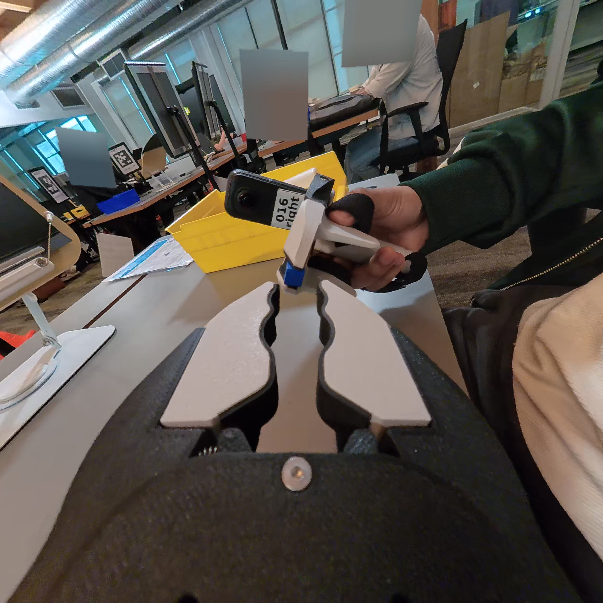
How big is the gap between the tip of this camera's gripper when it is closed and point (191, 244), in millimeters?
363

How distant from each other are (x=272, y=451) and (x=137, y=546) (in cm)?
16.8

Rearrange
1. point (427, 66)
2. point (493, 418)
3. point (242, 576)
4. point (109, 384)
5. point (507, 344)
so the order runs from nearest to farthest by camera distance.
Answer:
point (242, 576) < point (493, 418) < point (507, 344) < point (109, 384) < point (427, 66)

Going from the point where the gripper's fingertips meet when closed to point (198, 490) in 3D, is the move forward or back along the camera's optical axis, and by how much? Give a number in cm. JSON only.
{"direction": "back", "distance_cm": 9.7}

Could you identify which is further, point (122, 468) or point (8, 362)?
point (8, 362)

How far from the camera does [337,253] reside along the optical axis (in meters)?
0.22

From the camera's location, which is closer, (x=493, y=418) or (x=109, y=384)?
(x=493, y=418)

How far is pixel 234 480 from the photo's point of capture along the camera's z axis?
0.05 m

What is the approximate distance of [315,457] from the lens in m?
0.05

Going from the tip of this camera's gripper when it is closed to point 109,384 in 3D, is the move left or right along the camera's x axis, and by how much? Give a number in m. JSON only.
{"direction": "left", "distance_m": 0.240}

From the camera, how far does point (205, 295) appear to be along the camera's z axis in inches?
16.67

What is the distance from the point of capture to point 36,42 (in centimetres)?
379.2

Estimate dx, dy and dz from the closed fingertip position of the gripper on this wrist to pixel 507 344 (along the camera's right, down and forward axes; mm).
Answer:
(210, 52, 111)

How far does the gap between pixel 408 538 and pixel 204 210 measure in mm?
583

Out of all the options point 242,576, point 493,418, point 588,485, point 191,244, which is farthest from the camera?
point 191,244

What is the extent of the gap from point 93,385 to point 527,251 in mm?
1751

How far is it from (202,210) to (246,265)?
16.7cm

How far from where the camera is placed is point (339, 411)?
0.229ft

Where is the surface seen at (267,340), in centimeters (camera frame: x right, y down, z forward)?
(-1.4, 1.6, 10.1)

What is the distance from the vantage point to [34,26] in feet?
12.03

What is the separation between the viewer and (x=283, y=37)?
2.54 m

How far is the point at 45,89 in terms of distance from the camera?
16.312 feet

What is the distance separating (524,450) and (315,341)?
186mm

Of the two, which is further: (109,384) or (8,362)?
(8,362)

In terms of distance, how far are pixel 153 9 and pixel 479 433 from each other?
21.138 feet

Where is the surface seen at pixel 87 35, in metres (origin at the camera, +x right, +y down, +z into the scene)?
(-3.508, -4.358, 4.152)

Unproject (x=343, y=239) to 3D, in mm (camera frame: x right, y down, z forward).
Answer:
(26, -39, 160)
